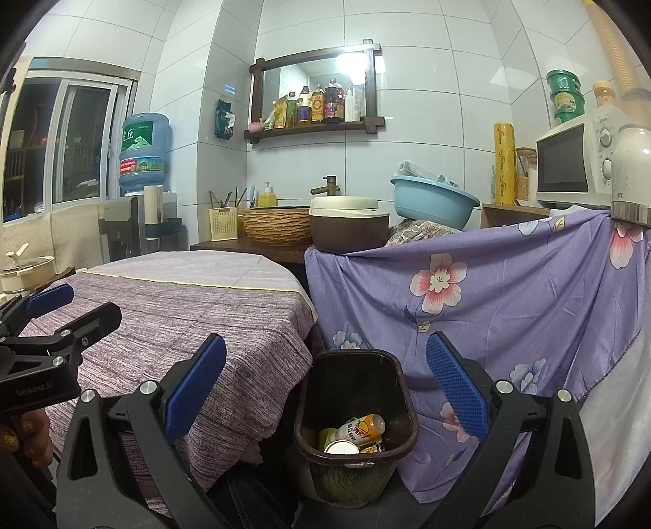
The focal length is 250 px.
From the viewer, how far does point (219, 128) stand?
3.369 feet

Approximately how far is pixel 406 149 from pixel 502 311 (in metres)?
0.913

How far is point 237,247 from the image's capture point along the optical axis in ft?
3.128

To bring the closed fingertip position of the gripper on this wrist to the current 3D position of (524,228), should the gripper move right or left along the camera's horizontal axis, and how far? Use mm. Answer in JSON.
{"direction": "right", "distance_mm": 396}

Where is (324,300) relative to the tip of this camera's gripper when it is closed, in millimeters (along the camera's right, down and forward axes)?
(-5, 84, 678)

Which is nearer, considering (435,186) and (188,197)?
(435,186)

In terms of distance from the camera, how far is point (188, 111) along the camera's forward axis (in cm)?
92.6

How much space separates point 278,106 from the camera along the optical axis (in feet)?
3.667

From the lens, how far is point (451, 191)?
71.3 cm

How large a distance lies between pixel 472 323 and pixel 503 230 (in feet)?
0.733

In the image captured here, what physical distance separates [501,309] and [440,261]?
0.702 feet

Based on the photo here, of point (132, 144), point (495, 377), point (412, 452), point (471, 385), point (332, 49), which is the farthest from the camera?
point (332, 49)

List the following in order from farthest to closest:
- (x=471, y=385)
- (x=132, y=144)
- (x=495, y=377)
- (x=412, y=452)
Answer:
(x=132, y=144)
(x=412, y=452)
(x=495, y=377)
(x=471, y=385)

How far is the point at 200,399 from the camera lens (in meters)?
0.082

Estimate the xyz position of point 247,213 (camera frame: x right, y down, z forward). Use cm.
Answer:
(-31.0, -19.4, 93.9)

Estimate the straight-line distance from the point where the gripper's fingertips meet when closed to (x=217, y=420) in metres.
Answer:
0.236

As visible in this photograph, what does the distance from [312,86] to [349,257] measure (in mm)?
1036

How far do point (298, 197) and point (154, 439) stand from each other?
4.313 ft

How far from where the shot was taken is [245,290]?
20.07 inches

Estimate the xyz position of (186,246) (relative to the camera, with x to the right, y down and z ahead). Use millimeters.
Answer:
(-690, -82, 1102)

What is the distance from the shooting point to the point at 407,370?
24.13 inches

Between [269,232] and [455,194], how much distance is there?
0.672 m

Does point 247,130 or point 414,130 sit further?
point 247,130

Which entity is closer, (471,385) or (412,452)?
(471,385)

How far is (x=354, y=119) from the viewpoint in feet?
3.394

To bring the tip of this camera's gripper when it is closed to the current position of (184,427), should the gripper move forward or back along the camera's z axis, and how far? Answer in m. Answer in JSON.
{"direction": "back", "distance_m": 0.064}

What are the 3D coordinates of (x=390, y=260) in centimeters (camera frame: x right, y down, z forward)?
(18.2, -0.9, 69.1)
